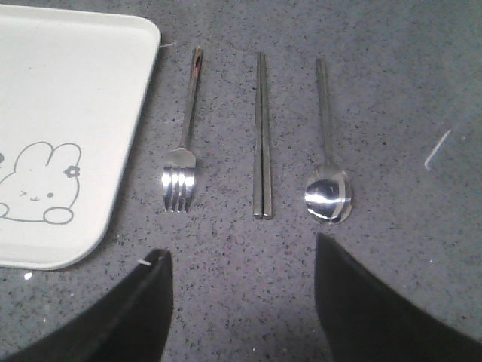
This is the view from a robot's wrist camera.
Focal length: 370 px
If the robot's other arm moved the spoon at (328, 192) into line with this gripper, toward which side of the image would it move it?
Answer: Left
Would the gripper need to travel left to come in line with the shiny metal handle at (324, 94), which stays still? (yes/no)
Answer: No
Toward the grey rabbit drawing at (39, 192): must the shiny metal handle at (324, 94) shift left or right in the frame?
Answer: Left
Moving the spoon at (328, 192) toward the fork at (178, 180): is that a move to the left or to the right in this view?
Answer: Left
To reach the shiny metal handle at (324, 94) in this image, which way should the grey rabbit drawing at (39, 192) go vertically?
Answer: Up
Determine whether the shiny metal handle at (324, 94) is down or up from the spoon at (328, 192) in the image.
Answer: Up
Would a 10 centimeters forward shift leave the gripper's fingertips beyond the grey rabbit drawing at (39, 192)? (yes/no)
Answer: No
